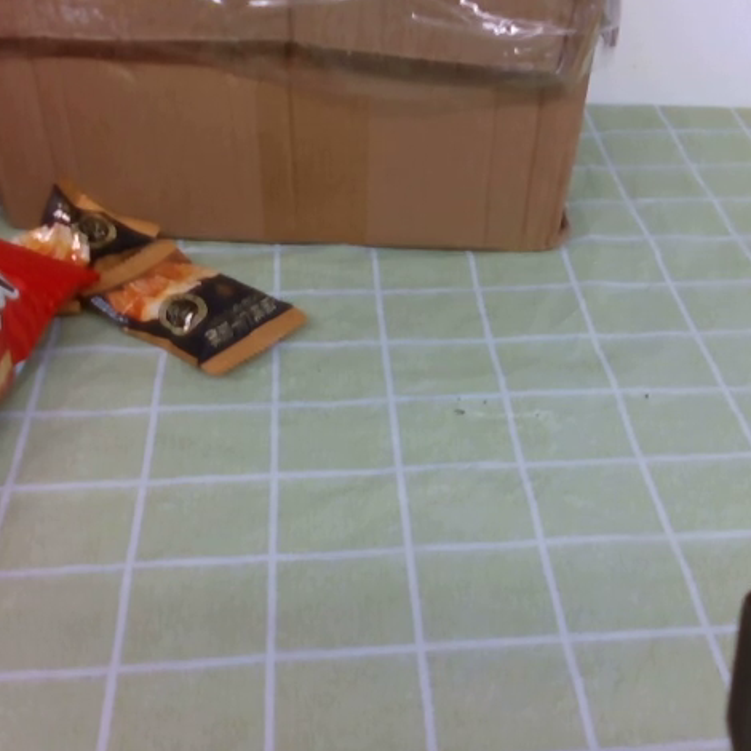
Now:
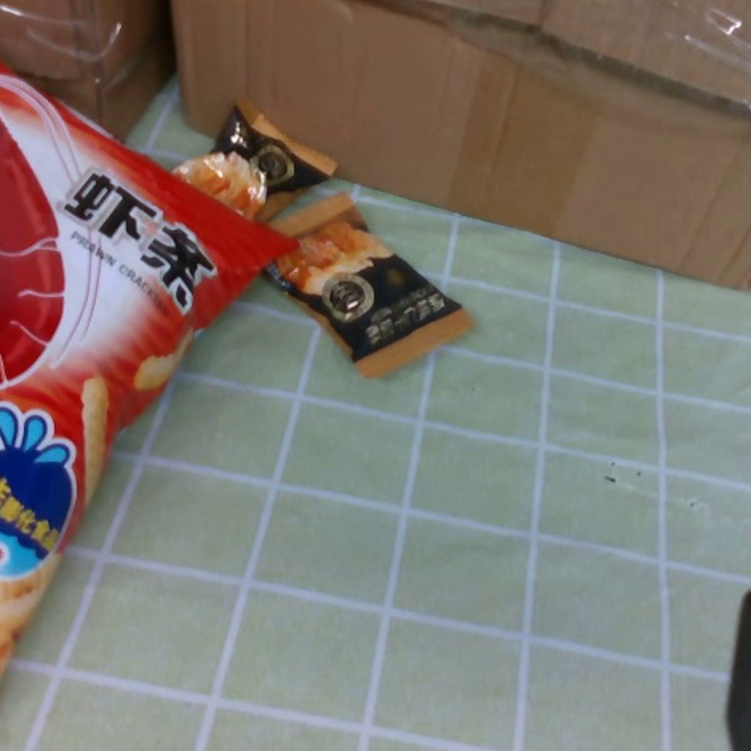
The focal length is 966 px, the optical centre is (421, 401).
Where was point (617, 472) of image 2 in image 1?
[464, 404]
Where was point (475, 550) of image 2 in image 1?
[346, 492]
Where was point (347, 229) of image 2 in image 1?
[173, 265]
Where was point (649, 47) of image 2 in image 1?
[387, 35]
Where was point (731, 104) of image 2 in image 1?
[471, 72]
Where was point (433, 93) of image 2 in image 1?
[222, 130]
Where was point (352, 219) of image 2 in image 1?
[177, 259]
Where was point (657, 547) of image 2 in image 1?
[514, 453]
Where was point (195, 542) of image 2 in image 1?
[73, 543]
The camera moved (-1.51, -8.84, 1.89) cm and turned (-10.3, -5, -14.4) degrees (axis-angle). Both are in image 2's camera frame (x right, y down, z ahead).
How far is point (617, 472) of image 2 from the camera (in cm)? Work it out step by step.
Same point in image 1: (464, 404)
Lens distortion: small
Without the rotation = (464, 404) rotated by (10.3, 5, 14.4) degrees = (570, 251)
Parallax in y = 251 - 472 = -221 px
Pixels from centre = 251 - 401 = -150 px
Depth = (focal length × move down - pixels from centre × move ahead) / parallax = (966 × (-8.84) - (-150) × 1.89) / (-221) = (-8539.44 - (-283.5)) / (-221) = -8255.94 / (-221) = 37.4 cm
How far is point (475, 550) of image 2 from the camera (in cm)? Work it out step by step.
Same point in image 1: (346, 492)
Lens distortion: small
Without the rotation = (346, 492) rotated by (10.3, 5, 14.4) degrees = (431, 309)
Parallax in y = 309 - 550 = -241 px
Pixels from centre = 309 - 401 = -92 px
Depth = (focal length × move down - pixels from centre × move ahead) / parallax = (966 × (-8.84) - (-92) × 1.89) / (-241) = (-8539.44 - (-173.88)) / (-241) = -8365.56 / (-241) = 34.7 cm
